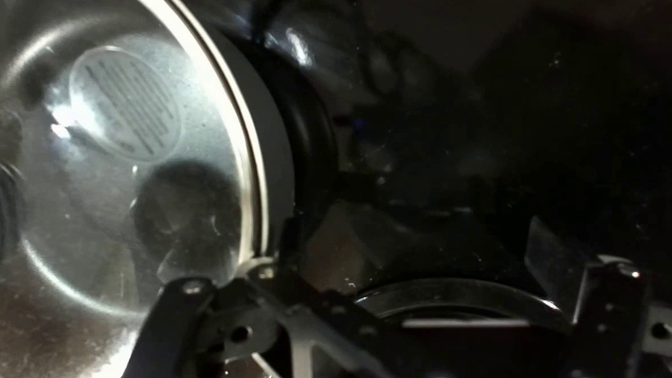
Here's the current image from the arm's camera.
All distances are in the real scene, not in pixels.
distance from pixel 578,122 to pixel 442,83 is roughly 71 mm
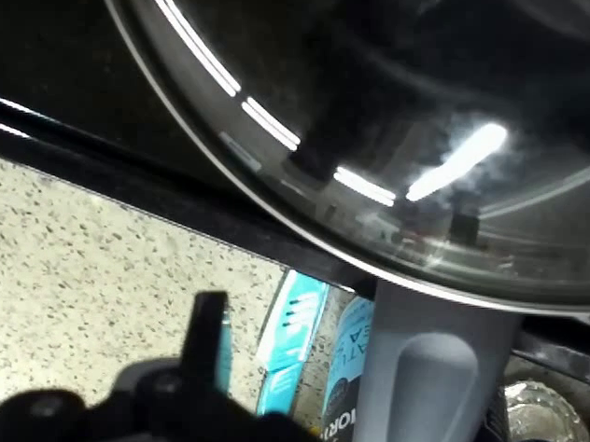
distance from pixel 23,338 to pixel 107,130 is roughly 201 mm
